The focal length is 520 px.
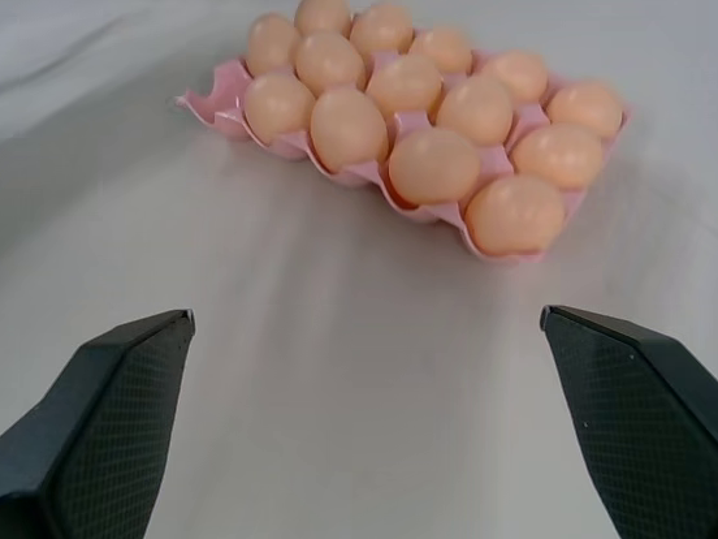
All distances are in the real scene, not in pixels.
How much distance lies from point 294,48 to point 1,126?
0.635 feet

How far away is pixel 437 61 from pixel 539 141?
0.268 feet

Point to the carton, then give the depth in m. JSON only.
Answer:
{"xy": [203, 102], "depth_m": 0.304}

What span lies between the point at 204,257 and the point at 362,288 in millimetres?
81

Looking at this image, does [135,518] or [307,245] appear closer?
[135,518]

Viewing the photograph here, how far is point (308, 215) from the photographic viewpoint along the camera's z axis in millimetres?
272

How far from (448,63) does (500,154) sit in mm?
75

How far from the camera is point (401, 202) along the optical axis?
0.25 meters

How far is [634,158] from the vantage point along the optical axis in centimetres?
29.6

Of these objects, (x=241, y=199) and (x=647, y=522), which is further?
(x=241, y=199)

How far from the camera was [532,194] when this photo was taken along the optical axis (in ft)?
0.73

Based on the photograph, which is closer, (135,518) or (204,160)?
(135,518)

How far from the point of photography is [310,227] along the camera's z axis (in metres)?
0.27

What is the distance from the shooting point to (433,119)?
0.28 meters

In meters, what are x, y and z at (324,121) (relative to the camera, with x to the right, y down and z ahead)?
(-0.017, -0.073, 0.255)

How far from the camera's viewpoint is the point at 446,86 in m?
0.28

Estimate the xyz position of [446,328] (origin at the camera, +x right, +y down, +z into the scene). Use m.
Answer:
(0.039, 0.026, 0.228)

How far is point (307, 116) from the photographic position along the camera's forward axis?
10.67 inches
